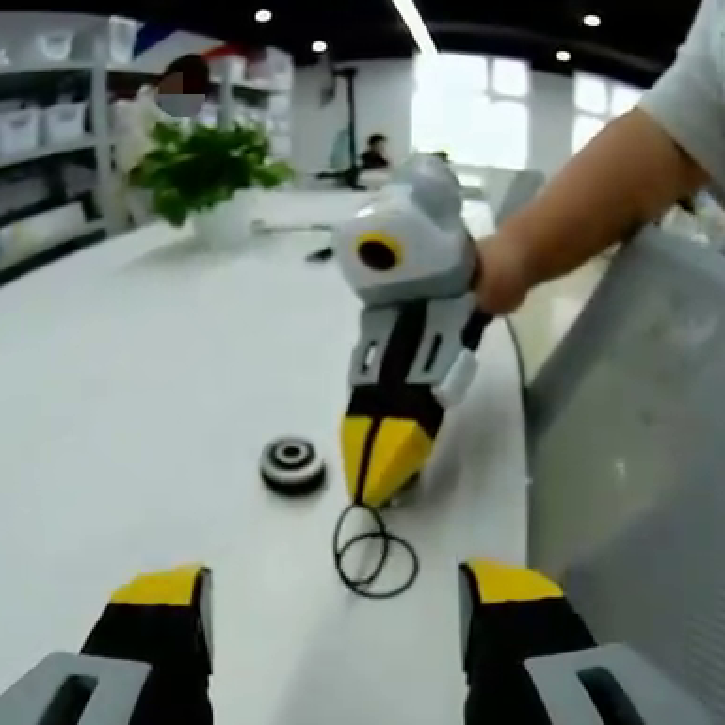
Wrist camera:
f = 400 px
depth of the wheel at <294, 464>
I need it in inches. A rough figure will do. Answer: 10 inches
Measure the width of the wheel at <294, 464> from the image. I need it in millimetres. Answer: 41 millimetres
